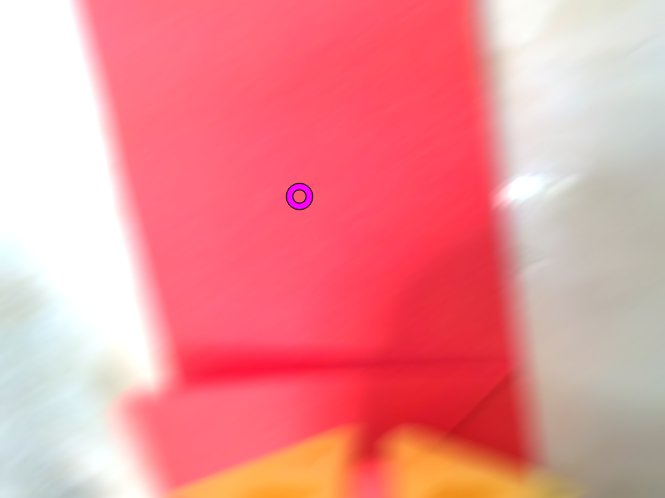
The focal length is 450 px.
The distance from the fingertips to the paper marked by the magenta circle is 5.4 centimeters.
